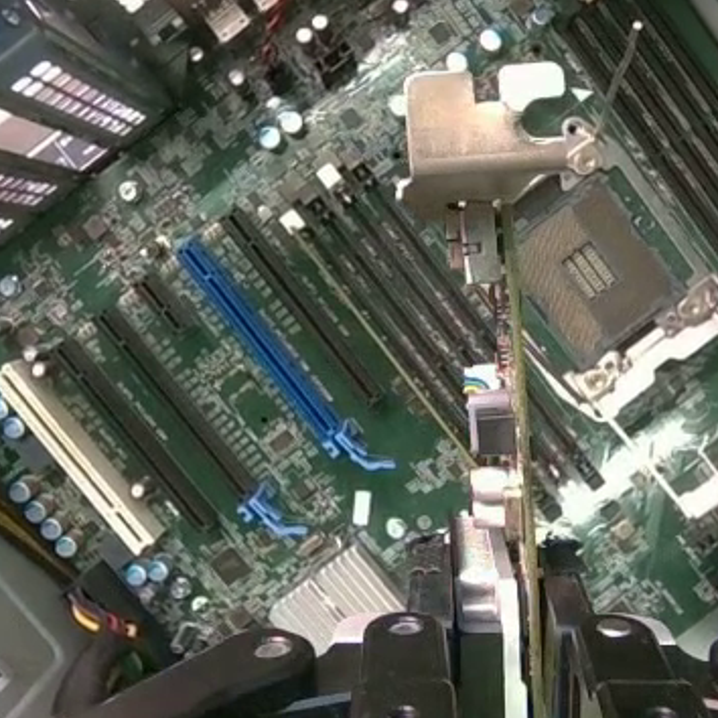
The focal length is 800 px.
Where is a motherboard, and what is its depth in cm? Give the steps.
Location: (226, 362)
Edges: (193, 57), (679, 632)
Size in the image = √((679 - 193)² + (632 - 57)²) = 753 px
True size ≈ 29.3 cm
Depth = focal length × true size / size in the image = 800 × 29.3 / 753 = 31.1 cm
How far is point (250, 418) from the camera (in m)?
0.309
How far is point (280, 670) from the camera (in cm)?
9.7
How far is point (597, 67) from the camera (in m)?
0.302
